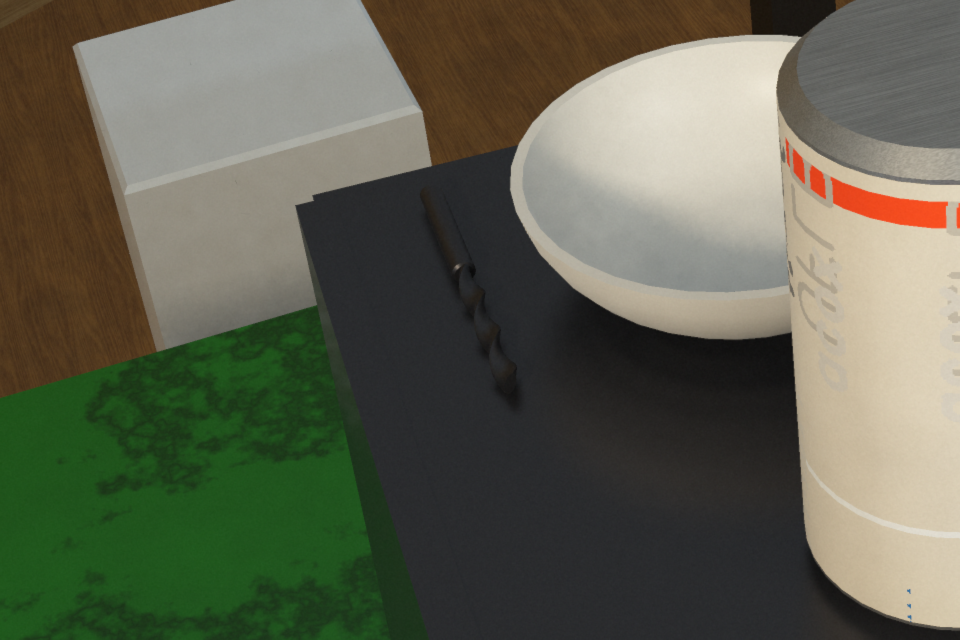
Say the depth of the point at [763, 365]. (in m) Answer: 0.578m
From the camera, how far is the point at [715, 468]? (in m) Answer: 0.552m
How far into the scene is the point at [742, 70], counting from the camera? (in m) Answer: 0.633m
